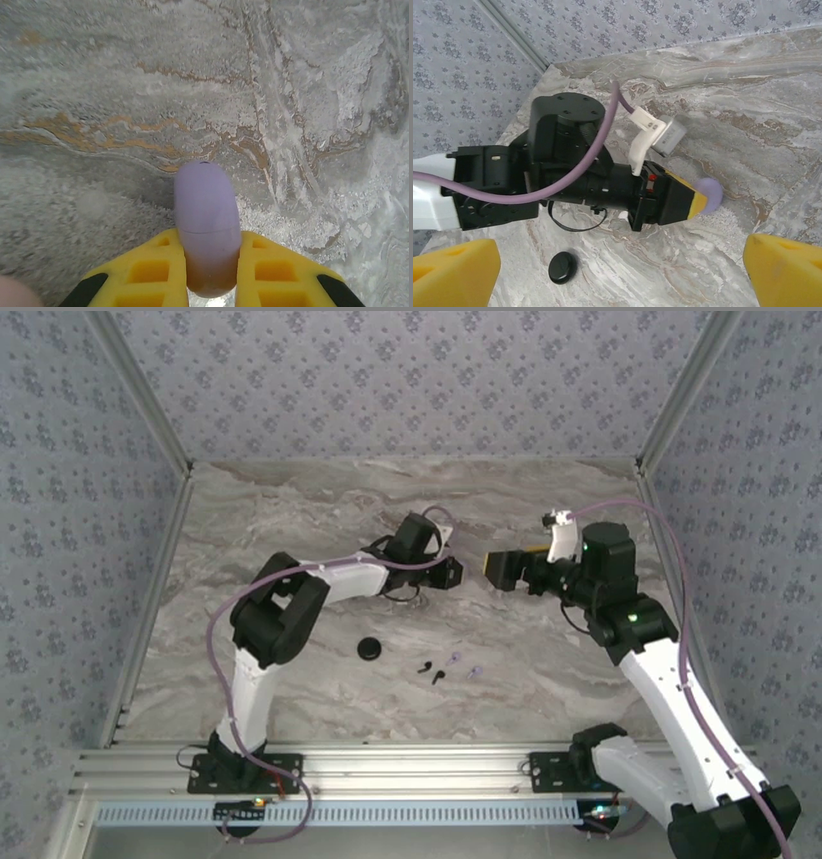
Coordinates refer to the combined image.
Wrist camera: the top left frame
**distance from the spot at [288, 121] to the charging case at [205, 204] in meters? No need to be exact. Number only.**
0.12

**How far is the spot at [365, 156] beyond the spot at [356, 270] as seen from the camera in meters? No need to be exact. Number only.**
0.04

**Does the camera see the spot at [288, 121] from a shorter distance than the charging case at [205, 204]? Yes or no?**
no

